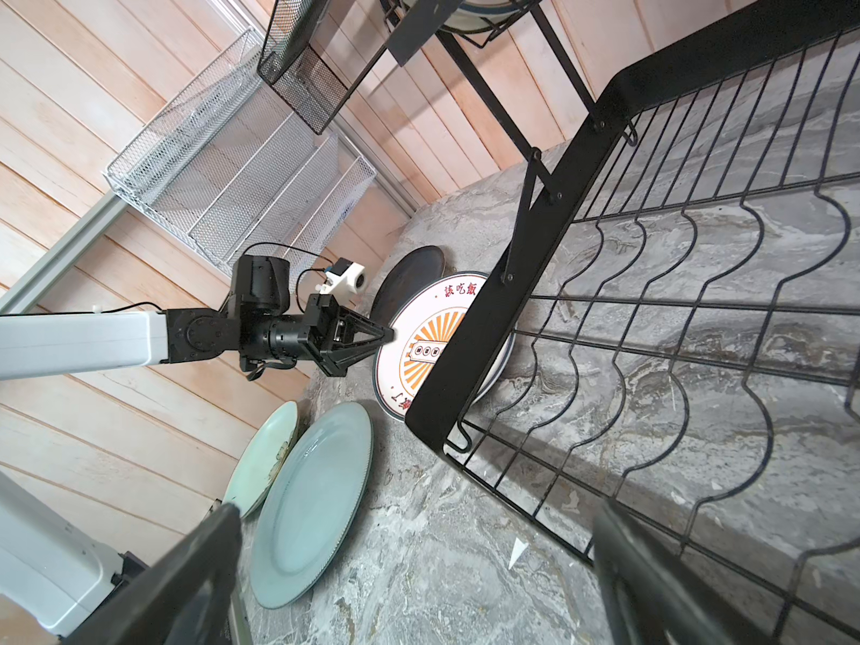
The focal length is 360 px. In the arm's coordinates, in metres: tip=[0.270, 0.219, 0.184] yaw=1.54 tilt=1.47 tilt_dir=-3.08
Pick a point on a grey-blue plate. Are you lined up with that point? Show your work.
Grey-blue plate: at (316, 491)
Going straight down, the gripper lands: below the picture
Offset right in the picture ≈ -0.321 m
Offset up in the picture ≈ 0.215 m
Picture right, in the arm's axes = (cos(yaw), sin(yaw)) = (cos(1.54), sin(1.54)) = (0.031, 1.000)
Picture up, in the arm's axes = (-sin(yaw), cos(yaw)) = (-1.000, 0.031)
Move = offset right * picture right + offset up * picture up = -0.321 * (0.031, 1.000) + 0.215 * (-1.000, 0.031) = (-0.225, -0.314) m
New position = tip + move = (0.270, 0.219) + (-0.225, -0.314) = (0.045, -0.095) m
Distance to move = sqrt((-0.225)^2 + (-0.314)^2) = 0.386 m
Lined up (within 0.02 m)? 0.386 >= 0.02, so no
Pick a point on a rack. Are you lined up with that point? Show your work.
Rack: at (721, 285)
Going straight down, the gripper lands: below the picture
Offset right in the picture ≈ 0.137 m
Offset up in the picture ≈ 0.162 m
Picture right, in the arm's axes = (cos(yaw), sin(yaw)) = (cos(1.54), sin(1.54)) = (0.031, 1.000)
Picture up, in the arm's axes = (-sin(yaw), cos(yaw)) = (-1.000, 0.031)
Move = offset right * picture right + offset up * picture up = 0.137 * (0.031, 1.000) + 0.162 * (-1.000, 0.031) = (-0.158, 0.142) m
New position = tip + move = (0.270, 0.219) + (-0.158, 0.142) = (0.112, 0.361) m
Distance to move = sqrt((-0.158)^2 + 0.142^2) = 0.212 m
Lined up (within 0.02 m)? 0.212 >= 0.02, so no
